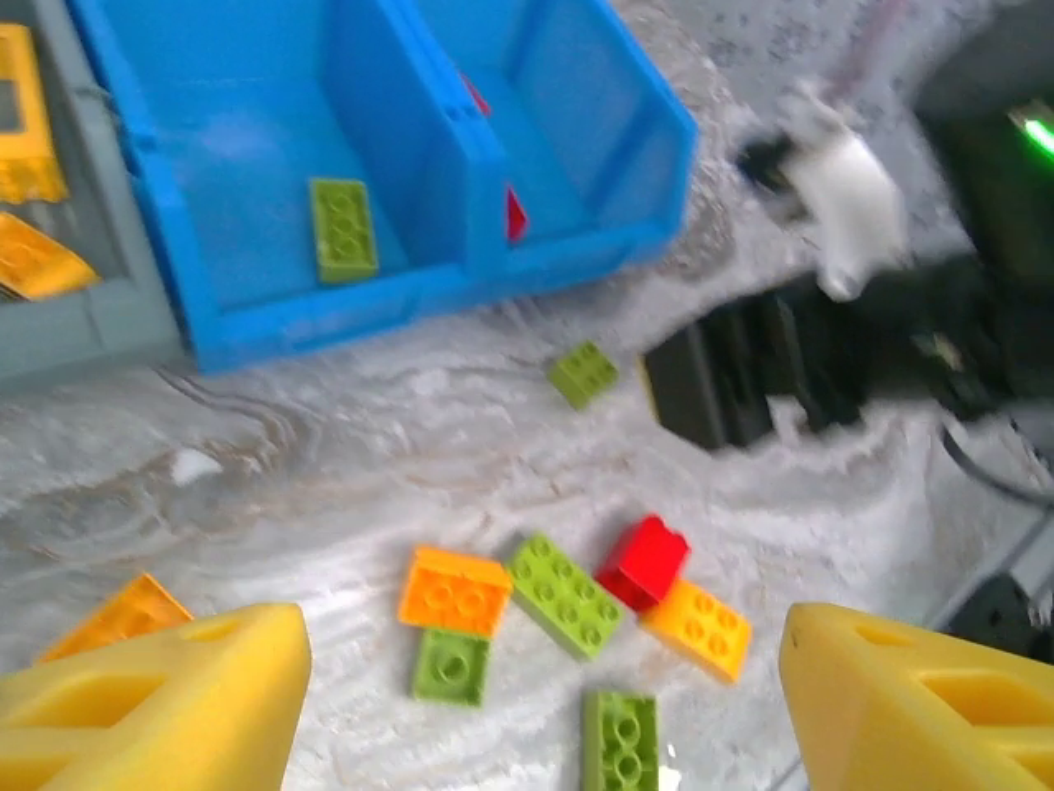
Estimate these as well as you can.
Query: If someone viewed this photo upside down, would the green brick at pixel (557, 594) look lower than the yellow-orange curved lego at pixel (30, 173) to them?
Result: no
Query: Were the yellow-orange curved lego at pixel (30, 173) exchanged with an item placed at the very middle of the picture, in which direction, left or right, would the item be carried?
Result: left
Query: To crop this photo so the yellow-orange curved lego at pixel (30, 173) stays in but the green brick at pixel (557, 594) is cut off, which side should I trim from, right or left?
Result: right
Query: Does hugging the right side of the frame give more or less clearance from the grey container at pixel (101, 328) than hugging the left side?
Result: more
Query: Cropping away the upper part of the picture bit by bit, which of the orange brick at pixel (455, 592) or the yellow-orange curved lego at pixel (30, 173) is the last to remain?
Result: the orange brick
